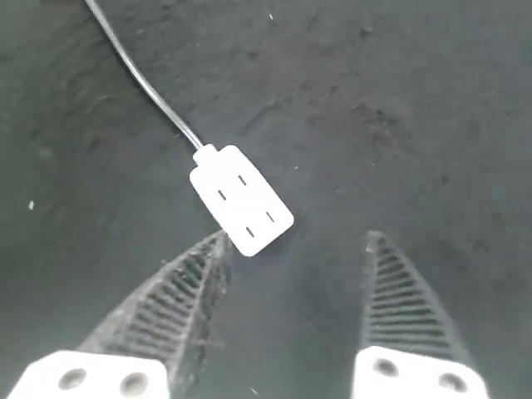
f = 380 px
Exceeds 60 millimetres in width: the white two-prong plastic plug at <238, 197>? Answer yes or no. no
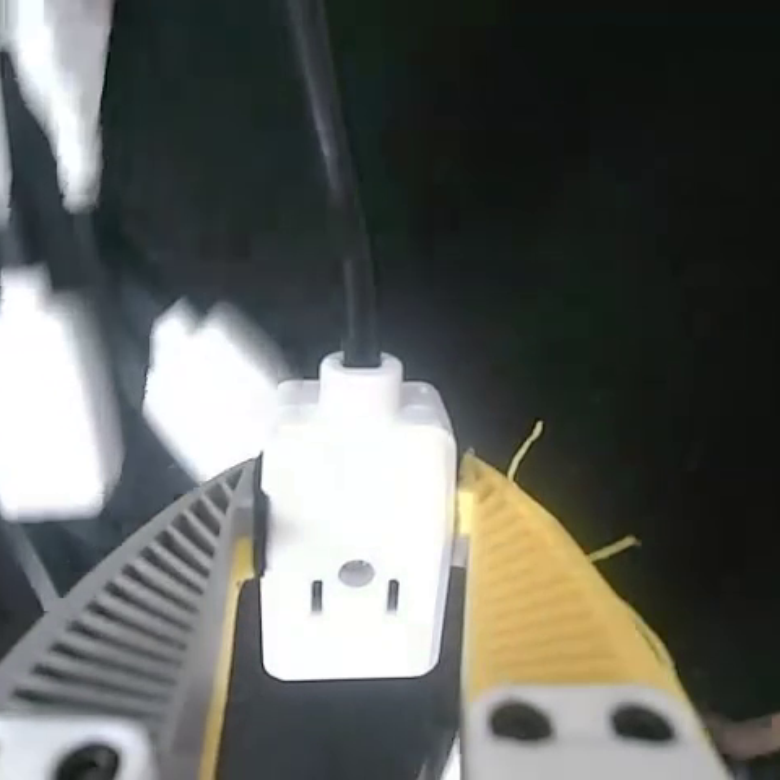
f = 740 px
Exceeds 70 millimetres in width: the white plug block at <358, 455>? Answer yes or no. no
